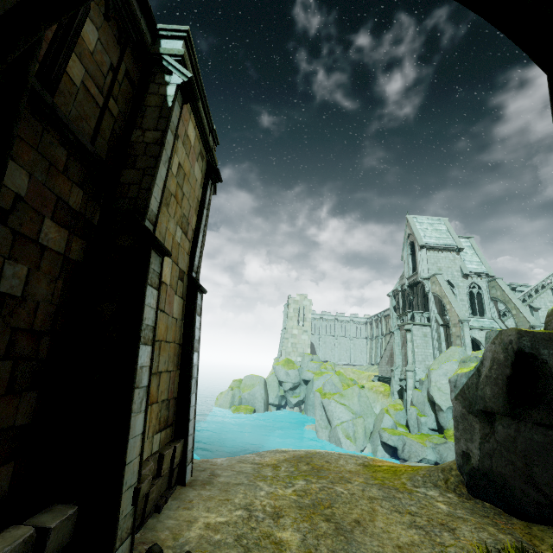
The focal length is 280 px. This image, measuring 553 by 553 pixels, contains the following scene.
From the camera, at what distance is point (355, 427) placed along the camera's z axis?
29.0 m

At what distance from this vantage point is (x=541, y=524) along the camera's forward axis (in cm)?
721

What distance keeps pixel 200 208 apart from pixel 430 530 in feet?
37.5

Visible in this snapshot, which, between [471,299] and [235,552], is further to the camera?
[471,299]

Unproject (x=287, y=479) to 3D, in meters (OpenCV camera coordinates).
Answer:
(0.35, 6.54, 8.93)

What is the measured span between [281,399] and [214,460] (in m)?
39.9

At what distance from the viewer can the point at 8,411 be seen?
4051 millimetres

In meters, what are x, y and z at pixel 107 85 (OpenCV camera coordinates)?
(-3.87, -4.39, 6.34)

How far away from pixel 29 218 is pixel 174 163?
4200 mm

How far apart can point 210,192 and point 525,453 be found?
1261cm

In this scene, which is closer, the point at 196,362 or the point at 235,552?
the point at 235,552

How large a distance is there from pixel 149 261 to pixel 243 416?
42.6 meters

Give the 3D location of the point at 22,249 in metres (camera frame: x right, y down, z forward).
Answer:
(-3.95, -0.42, 4.31)

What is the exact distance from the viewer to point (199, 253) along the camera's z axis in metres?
10.3

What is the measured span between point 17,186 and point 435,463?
28.9 m

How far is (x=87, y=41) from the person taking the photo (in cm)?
564

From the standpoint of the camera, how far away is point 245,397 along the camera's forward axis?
1800 inches

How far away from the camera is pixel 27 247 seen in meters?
4.38

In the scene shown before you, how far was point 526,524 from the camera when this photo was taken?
716cm

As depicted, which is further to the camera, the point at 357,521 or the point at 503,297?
the point at 503,297

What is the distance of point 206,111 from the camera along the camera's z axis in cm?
1020

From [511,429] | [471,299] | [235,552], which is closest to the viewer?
[235,552]

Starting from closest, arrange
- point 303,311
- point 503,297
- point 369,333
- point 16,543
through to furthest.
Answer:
point 16,543 < point 503,297 < point 303,311 < point 369,333
